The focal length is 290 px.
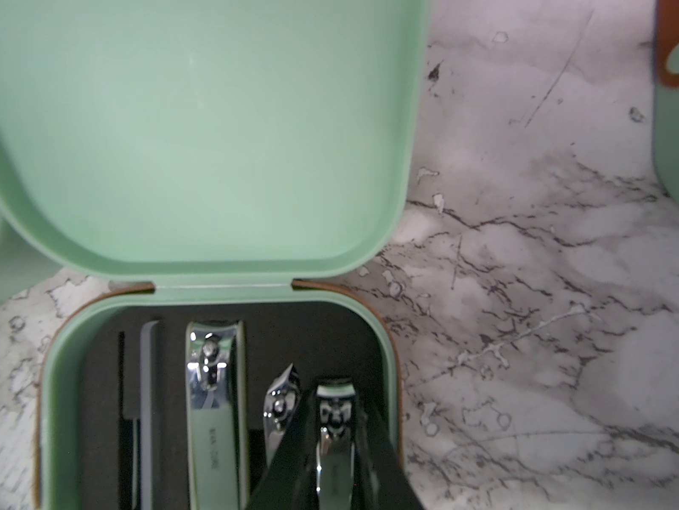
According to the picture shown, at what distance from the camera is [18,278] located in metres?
0.089

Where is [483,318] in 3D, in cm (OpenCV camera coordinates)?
(5.7, 2.3, 11.4)

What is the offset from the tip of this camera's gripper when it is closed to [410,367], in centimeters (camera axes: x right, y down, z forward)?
(2.8, -0.8, 1.6)

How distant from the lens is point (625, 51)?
11.9cm

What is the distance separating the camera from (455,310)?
11.4 cm

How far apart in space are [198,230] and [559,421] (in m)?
0.147

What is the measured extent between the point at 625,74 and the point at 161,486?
228 millimetres

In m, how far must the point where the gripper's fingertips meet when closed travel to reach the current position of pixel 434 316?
0.049

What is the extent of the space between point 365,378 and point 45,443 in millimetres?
98

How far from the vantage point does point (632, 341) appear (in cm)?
11.8

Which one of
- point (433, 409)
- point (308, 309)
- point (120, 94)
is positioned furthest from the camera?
point (433, 409)

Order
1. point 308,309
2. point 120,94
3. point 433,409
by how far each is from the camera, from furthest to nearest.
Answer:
point 433,409 > point 308,309 > point 120,94

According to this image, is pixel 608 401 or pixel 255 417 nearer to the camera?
pixel 255 417

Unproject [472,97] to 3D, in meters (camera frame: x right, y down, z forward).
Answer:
(0.054, -0.060, 0.115)

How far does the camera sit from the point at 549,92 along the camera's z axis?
0.117 metres

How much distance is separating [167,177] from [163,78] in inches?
0.72

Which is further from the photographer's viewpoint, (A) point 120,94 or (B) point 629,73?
(B) point 629,73

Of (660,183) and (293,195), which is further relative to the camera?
(660,183)

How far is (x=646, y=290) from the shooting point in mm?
118

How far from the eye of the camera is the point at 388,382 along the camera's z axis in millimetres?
91

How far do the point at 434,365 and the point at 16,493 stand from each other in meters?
0.159

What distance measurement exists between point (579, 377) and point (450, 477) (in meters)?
0.064

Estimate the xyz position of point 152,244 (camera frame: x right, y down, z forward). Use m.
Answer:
(-0.046, -0.003, 0.070)

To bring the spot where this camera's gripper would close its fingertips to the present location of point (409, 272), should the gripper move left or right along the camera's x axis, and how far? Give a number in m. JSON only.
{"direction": "right", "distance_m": 0.028}

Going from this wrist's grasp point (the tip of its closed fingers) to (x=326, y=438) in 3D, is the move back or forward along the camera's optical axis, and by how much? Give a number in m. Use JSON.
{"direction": "back", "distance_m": 0.022}

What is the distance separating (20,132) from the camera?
0.056 meters

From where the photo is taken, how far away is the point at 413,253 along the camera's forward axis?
11.3cm
